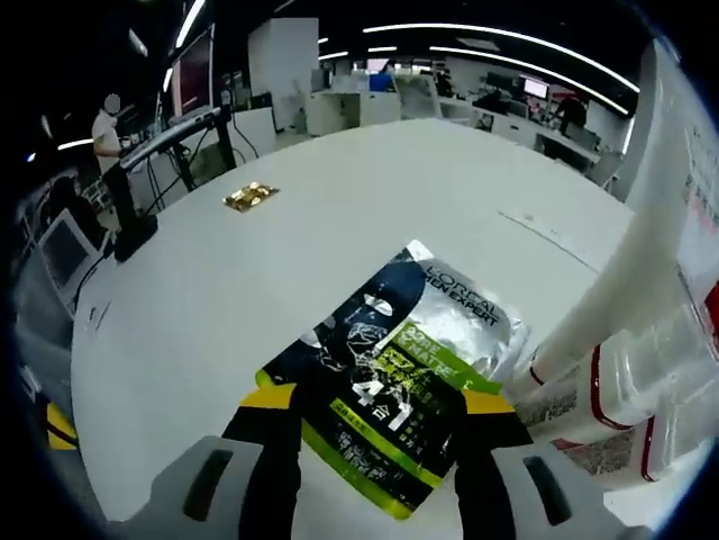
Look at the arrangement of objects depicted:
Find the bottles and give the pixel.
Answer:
[629,371]

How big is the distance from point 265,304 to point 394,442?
0.423ft

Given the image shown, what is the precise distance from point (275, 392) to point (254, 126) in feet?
6.324

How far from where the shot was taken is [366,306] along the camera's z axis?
157mm

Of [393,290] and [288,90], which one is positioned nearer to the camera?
[393,290]

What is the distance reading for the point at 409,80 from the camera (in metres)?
1.212

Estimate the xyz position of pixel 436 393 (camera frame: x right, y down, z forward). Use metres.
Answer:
(0.034, 0.061, 0.118)

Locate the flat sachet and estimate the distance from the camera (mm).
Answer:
[396, 366], 130 mm

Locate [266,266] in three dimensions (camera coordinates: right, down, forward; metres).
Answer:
(-0.094, -0.014, 0.191)

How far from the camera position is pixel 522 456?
0.047 m

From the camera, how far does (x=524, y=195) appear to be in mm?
306

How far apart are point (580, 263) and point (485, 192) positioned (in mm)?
162

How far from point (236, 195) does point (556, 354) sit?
1.255 ft

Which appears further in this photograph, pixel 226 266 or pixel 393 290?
pixel 226 266

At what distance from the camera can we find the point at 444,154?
15.83 inches

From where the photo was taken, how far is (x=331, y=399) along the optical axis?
11.6cm

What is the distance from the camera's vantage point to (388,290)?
0.166 m

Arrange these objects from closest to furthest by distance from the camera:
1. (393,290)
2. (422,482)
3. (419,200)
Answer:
(422,482) → (393,290) → (419,200)

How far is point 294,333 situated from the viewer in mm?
149
